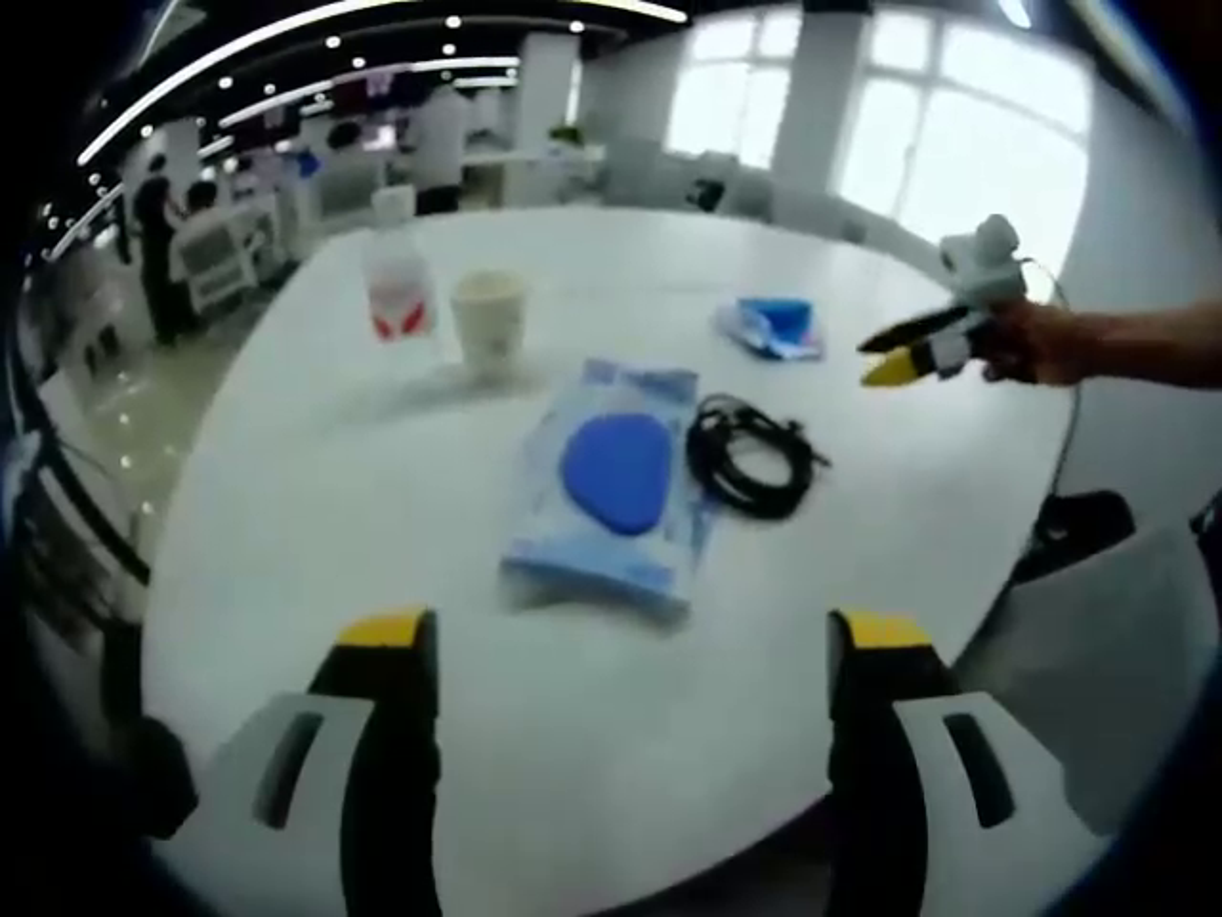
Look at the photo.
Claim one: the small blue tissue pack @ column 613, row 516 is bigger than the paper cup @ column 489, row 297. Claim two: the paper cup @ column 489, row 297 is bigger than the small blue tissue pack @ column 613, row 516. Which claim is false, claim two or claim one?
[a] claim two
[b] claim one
a
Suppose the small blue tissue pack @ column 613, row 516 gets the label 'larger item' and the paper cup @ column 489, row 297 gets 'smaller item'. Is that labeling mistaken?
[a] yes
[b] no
b
